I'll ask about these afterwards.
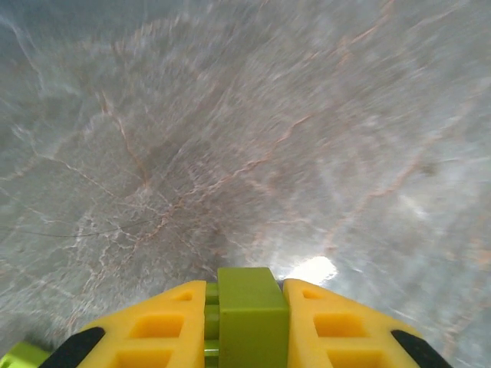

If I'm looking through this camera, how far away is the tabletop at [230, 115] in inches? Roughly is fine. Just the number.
5
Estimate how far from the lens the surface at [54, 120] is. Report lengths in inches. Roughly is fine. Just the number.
5
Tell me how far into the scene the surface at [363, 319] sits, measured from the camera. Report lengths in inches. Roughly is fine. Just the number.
3
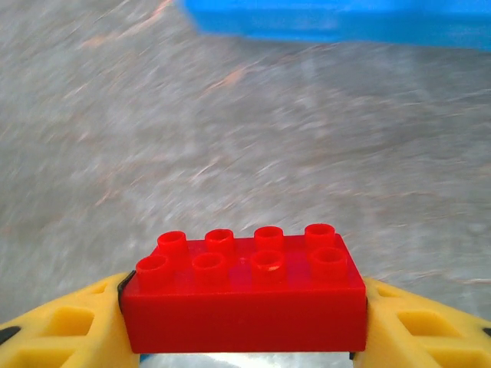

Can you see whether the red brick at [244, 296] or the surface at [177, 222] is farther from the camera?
surface at [177, 222]
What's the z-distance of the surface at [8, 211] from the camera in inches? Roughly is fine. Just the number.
12
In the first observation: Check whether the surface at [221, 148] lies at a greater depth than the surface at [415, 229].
no
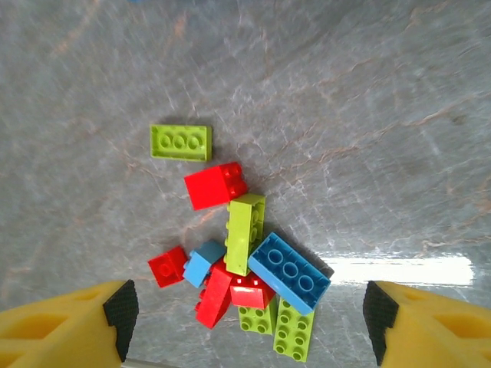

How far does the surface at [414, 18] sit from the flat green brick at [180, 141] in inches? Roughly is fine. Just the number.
8
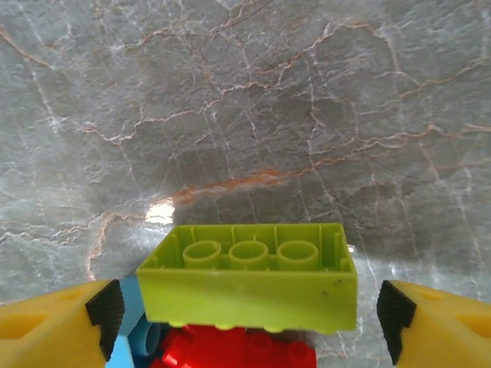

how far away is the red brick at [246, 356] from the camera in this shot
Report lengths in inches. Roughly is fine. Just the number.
4
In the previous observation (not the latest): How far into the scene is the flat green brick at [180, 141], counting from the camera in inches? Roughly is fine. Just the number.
11
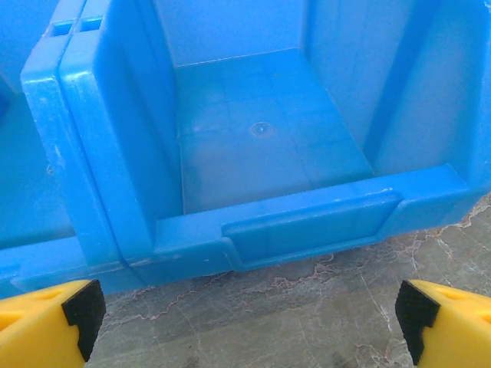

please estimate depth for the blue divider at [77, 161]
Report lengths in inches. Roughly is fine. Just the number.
4
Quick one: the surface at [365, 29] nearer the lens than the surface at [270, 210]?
no
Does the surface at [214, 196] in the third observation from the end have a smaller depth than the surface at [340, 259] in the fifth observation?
no
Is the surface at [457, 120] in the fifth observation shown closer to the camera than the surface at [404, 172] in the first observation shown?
yes
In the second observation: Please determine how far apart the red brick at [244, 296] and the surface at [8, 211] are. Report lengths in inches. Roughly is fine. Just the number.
13
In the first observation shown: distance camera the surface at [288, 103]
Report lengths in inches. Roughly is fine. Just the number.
5
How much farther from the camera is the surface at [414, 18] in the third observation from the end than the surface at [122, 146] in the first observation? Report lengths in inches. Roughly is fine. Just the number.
3
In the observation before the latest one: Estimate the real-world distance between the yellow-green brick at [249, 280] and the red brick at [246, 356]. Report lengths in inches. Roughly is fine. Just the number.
2
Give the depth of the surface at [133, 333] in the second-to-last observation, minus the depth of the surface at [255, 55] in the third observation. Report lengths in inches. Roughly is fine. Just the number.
-6
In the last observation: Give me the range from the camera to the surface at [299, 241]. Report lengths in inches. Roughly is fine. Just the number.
5
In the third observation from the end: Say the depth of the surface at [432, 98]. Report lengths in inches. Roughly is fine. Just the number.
8
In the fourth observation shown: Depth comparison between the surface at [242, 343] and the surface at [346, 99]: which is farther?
surface at [242, 343]
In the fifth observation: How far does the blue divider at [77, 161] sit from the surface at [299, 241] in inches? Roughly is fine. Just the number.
4
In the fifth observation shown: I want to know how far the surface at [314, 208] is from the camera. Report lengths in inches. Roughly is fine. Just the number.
5
